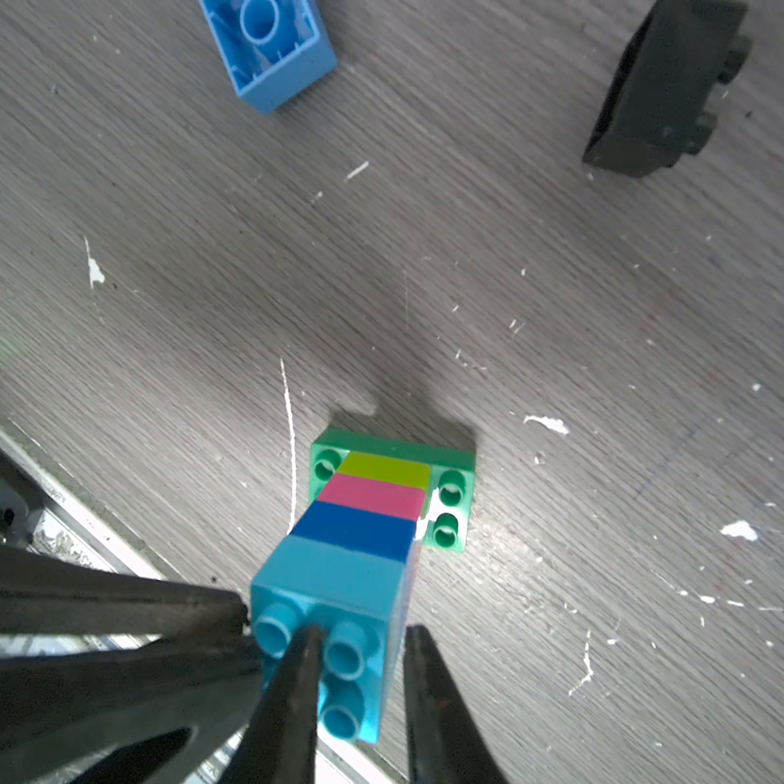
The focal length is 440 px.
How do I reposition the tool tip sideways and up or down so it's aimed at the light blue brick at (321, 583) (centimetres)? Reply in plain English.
Depth aside, aligning with the light blue brick at (321, 583) needs a move of 1.2 centimeters left and 0.8 centimeters up.

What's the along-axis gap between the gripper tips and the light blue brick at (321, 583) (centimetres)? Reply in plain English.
Looking down the gripper's axis, the fingertips are behind the light blue brick at (321, 583) by 0.9 centimeters.

